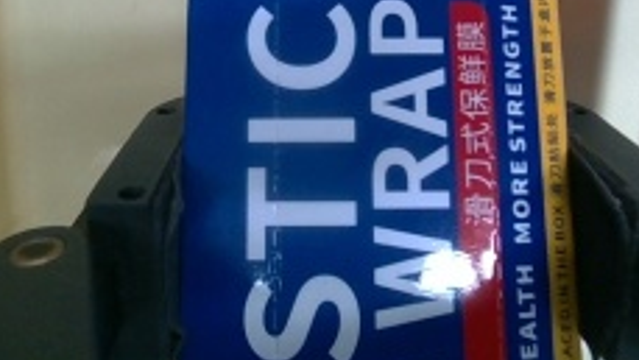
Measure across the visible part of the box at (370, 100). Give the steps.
Real size ≈ 5.1 cm
Opposite edges: (185, 100), (565, 100)
Apparent size = 565 - 185 = 380 px
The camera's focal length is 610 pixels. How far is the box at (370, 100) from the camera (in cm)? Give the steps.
Depth = focal length · real size / apparent size = 610 · 5.1 / 380 = 8.2 cm
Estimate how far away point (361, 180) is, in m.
0.079
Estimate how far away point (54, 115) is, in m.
0.237
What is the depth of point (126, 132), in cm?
24.5
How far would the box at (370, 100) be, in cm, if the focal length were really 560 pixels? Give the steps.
Depth = focal length · real size / apparent size = 560 · 5.1 / 380 = 7.5 cm
